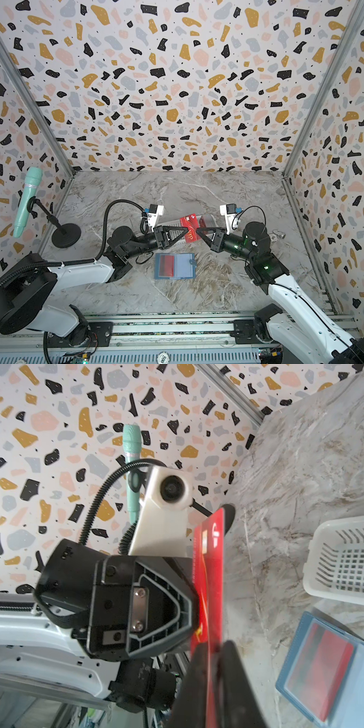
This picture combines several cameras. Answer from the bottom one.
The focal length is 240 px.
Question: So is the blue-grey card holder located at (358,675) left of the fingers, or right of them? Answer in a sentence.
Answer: To line up with the blue-grey card holder located at (358,675), the gripper must shift right.

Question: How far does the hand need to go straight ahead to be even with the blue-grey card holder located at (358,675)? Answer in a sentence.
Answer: Measured along the approach axis, the fingertips are short of the blue-grey card holder located at (358,675) by 3.8 inches.

